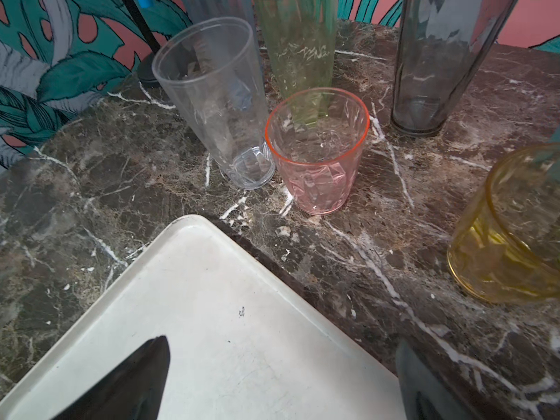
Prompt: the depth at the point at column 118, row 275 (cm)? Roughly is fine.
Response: 27 centimetres from the camera.

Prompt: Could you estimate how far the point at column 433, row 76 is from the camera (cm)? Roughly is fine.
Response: About 22 centimetres from the camera.

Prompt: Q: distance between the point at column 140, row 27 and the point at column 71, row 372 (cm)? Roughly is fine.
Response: My estimate is 49 centimetres.

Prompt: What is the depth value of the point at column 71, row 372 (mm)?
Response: It's roughly 224 millimetres from the lens.

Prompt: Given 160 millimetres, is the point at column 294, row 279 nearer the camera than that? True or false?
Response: False.

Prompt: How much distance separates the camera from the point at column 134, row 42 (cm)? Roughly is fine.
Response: Close to 54 centimetres.

